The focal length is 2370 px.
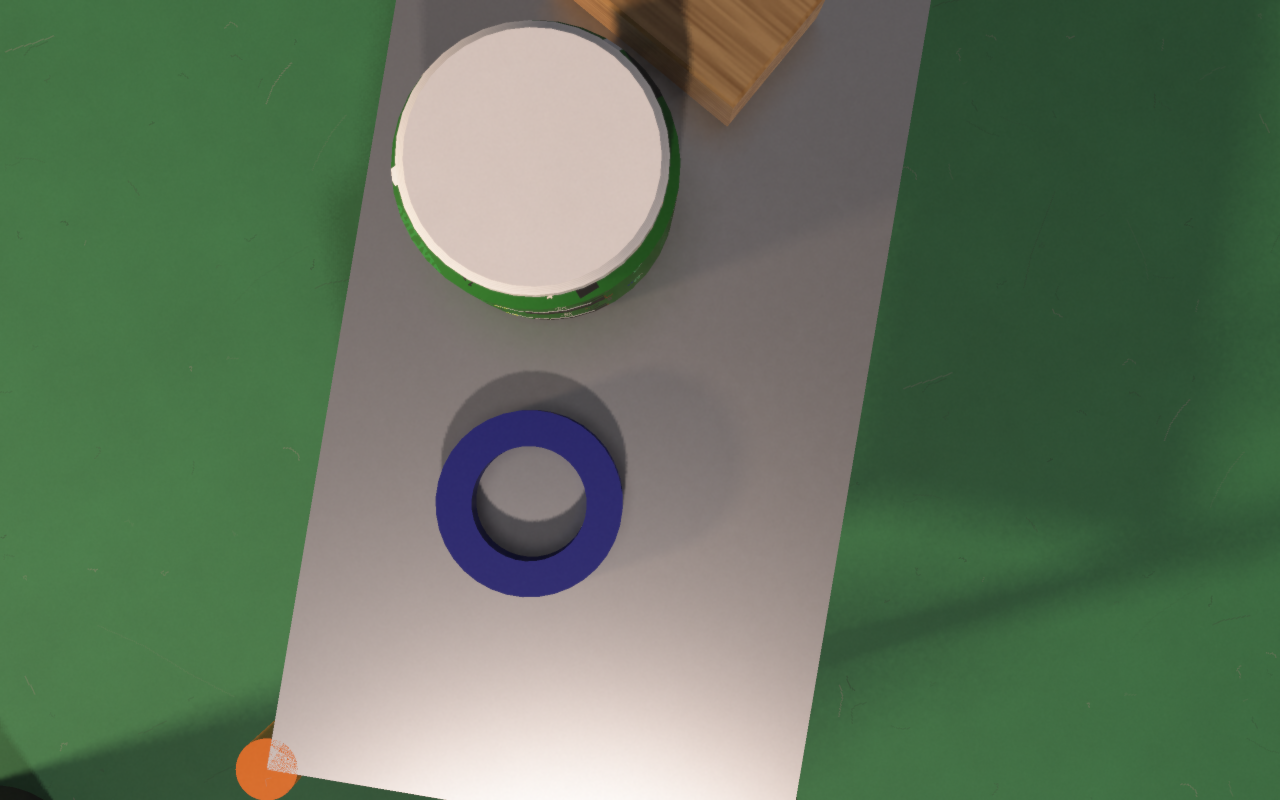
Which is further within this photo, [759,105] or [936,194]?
[936,194]

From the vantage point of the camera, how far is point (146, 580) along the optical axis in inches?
43.45

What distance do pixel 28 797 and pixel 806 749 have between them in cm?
36.0

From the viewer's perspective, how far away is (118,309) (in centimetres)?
110.3

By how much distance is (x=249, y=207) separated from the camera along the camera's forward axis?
1.103 metres

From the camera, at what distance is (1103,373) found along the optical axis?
1103 mm

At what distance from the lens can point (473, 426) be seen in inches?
26.69

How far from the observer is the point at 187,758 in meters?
1.104

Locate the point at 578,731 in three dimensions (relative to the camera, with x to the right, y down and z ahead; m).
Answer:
(-0.018, 0.095, 0.678)

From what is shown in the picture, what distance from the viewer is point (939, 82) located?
3.618 feet

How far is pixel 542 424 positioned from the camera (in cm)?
65.9

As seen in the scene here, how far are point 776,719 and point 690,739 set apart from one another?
0.083 ft

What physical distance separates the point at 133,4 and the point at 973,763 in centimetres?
52.6

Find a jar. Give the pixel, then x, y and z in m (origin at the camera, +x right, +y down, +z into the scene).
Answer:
(537, 168), at (-0.024, -0.055, 0.565)

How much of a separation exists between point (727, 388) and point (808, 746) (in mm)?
460

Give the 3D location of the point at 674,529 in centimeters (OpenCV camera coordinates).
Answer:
(1.0, 3.7, 67.8)

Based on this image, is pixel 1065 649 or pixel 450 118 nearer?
pixel 450 118

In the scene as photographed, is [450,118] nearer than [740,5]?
Yes
